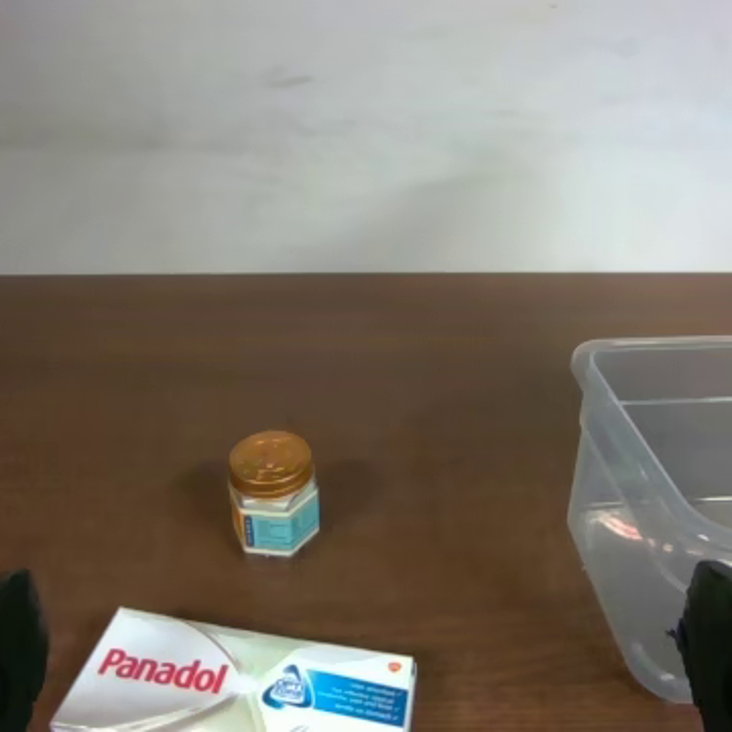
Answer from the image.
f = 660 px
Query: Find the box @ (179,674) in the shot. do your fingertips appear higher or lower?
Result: Higher.
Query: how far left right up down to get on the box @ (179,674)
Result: 7 centimeters to the left, then 13 centimeters down.
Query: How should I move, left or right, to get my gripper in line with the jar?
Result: Left.
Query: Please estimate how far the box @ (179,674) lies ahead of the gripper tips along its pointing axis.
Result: 9 centimeters.
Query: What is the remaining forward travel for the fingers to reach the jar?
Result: 19 centimeters.
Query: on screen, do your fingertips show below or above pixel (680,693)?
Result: Above.
